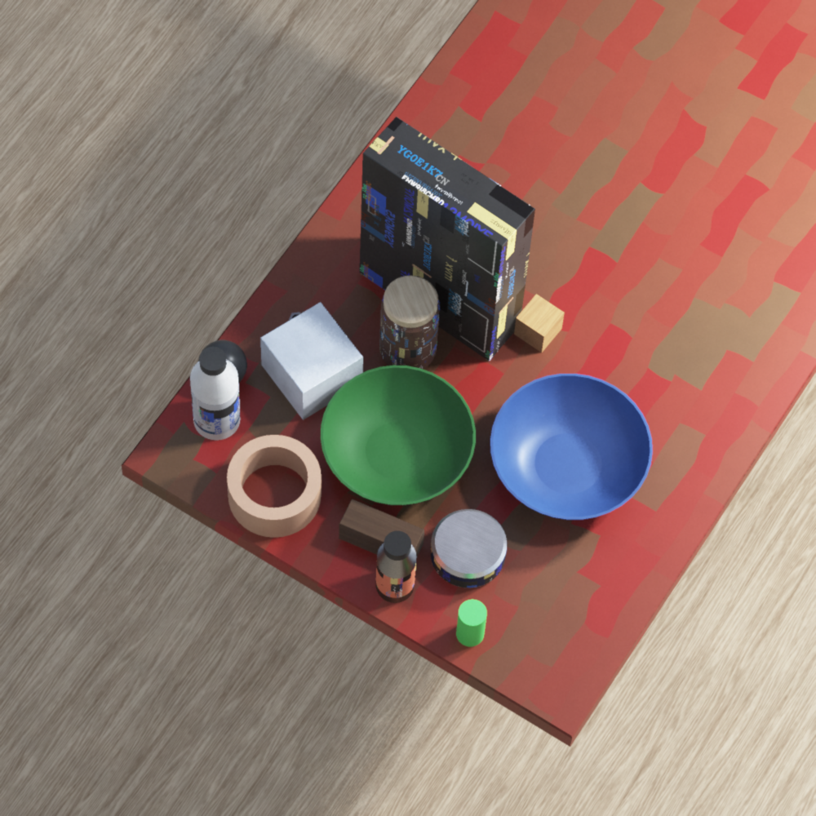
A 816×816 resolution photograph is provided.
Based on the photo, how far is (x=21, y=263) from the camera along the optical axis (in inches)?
178.17

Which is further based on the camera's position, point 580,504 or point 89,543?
point 89,543

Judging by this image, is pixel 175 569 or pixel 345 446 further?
pixel 175 569

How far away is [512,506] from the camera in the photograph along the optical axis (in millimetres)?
3387

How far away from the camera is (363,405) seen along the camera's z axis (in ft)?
11.22

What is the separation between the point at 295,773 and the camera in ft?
13.69

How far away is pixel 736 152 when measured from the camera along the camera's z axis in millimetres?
3607

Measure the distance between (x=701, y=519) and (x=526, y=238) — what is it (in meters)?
0.39

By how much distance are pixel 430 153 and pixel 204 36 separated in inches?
59.69

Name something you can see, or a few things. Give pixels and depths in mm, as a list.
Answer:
- bowl (397,435): 3418 mm
- box (445,234): 3295 mm

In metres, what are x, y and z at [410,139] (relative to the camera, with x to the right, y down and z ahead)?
(0.003, -0.297, 3.284)

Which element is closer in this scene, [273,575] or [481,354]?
[481,354]

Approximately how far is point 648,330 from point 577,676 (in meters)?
0.45

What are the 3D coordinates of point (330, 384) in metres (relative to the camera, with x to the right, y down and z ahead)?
(-0.089, -0.027, 3.394)

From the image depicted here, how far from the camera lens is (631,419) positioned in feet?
11.15

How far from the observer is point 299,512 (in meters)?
3.32

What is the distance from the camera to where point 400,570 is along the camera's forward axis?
10.676 ft

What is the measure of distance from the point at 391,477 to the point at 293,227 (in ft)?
4.06
